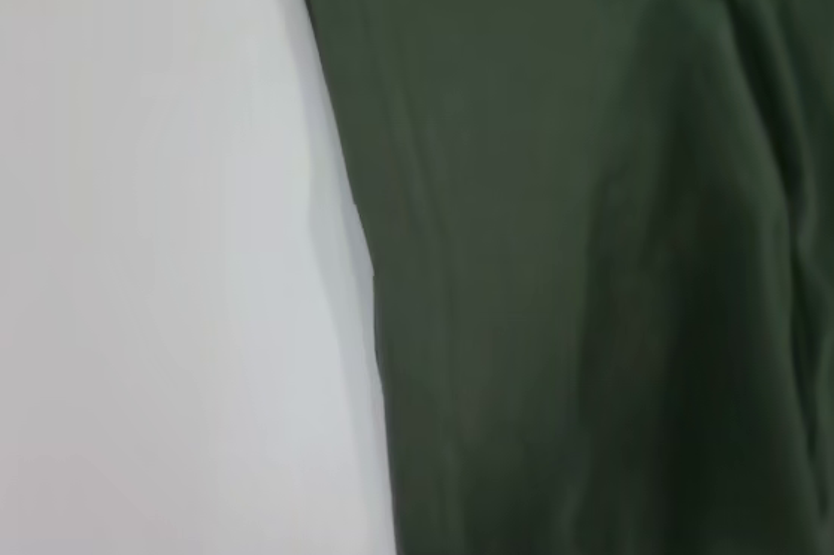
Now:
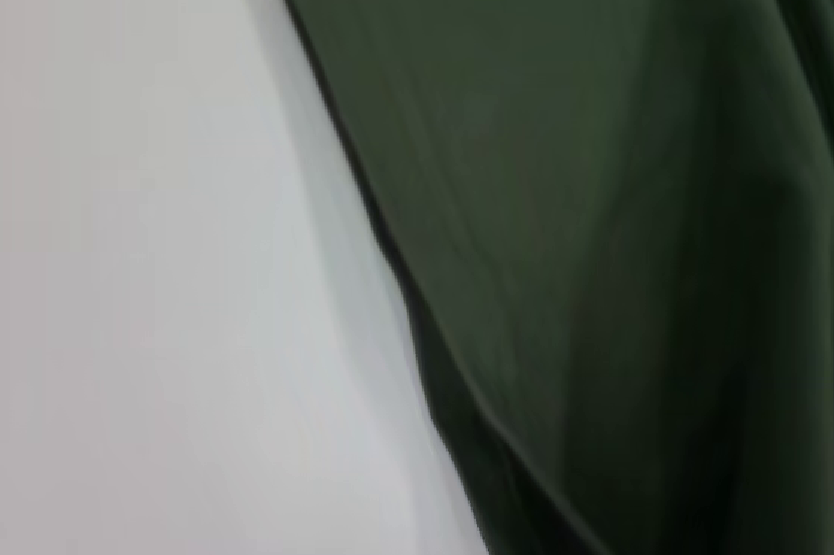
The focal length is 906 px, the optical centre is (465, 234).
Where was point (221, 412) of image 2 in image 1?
[221, 359]
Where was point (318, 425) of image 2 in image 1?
[305, 379]
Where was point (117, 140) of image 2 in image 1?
[152, 116]
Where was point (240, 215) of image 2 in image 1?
[253, 190]
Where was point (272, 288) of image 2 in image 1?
[275, 255]
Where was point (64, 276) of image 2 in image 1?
[97, 228]
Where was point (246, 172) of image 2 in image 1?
[261, 153]
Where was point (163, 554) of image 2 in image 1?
[160, 477]
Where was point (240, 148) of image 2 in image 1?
[258, 132]
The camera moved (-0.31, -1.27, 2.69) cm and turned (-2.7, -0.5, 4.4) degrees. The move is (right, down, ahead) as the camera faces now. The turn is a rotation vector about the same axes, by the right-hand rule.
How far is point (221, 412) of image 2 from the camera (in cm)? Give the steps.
Match in image 1: (221, 359)
Lens distortion: small
With the camera's turn undone = (221, 359) rotated by (2.7, 0.5, -4.4) degrees = (239, 333)
Disparity in y = 333 − 412 = -79 px
Pixels from centre = 333 − 234 = 99 px
Depth = (focal length × move down − pixels from centre × move ahead) ÷ disparity = (906 × (-1.27) − 99 × 2.69) ÷ (-79) = (-1150.62 − 266.31) ÷ (-79) = -1416.93 ÷ (-79) = 17.9 cm
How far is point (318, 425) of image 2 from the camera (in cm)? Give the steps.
Match in image 1: (305, 379)
Lens distortion: small
With the camera's turn undone = (305, 379) rotated by (2.7, 0.5, -4.4) degrees = (324, 347)
Disparity in y = 347 − 425 = -78 px
Pixels from centre = 347 − 234 = 113 px
Depth = (focal length × move down − pixels from centre × move ahead) ÷ disparity = (906 × (-1.27) − 113 × 2.69) ÷ (-78) = (-1150.62 − 303.97) ÷ (-78) = -1454.59 ÷ (-78) = 18.6 cm
